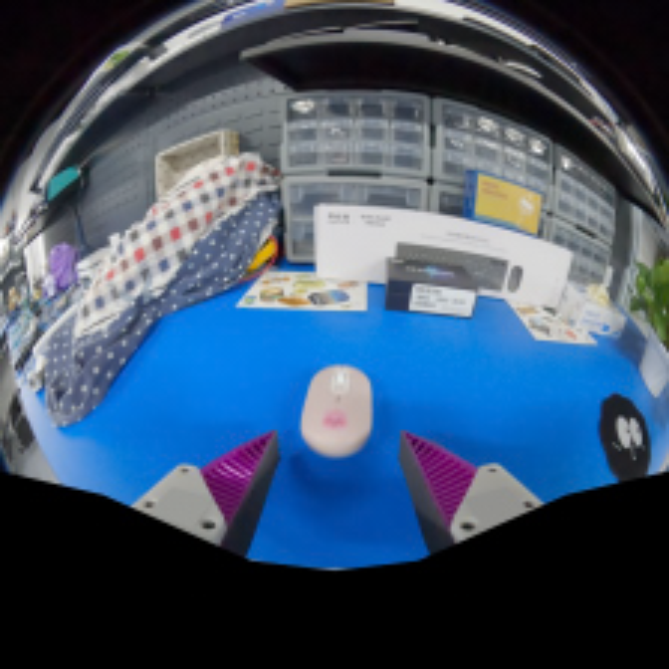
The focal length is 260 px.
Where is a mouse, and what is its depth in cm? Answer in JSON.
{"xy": [338, 404], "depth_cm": 21.1}
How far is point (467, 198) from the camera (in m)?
0.38
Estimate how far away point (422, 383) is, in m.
0.27
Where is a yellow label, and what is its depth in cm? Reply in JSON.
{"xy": [497, 198], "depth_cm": 34.0}
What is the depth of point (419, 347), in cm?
32.2
